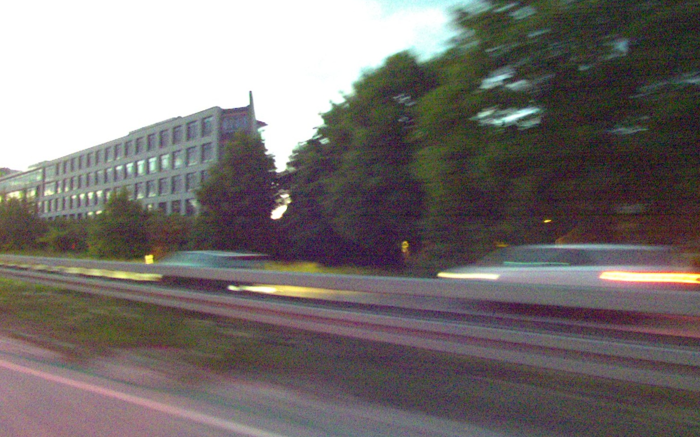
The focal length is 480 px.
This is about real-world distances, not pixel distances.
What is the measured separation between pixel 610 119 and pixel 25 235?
252ft

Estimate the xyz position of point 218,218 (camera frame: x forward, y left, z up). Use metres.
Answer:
(37.86, 10.64, 0.00)

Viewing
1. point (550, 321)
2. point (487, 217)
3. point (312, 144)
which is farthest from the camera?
point (312, 144)

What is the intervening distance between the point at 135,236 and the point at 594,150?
4678 centimetres

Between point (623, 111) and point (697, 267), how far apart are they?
7.00 meters

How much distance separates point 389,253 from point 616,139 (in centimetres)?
3645

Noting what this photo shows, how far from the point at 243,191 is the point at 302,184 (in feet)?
16.2

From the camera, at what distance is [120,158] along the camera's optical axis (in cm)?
7459

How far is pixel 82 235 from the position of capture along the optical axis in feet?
187

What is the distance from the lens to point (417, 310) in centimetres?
1132

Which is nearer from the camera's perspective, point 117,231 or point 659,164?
point 659,164

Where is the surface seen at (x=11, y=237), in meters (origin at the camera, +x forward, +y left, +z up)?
(66.72, 49.97, -2.70)

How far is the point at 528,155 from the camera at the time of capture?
16.3 metres

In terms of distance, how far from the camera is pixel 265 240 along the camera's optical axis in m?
39.6

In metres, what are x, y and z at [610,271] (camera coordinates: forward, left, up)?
(10.09, -5.19, -1.03)

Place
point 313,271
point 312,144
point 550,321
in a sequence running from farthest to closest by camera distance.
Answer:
point 312,144, point 550,321, point 313,271

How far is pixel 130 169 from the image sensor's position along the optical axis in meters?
73.0

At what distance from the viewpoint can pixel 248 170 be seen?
40.3 meters

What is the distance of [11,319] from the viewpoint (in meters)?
8.73

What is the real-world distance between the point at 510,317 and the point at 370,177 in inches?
597

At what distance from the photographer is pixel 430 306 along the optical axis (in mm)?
11792

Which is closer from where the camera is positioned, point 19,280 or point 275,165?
point 19,280

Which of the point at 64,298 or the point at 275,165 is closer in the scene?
the point at 64,298
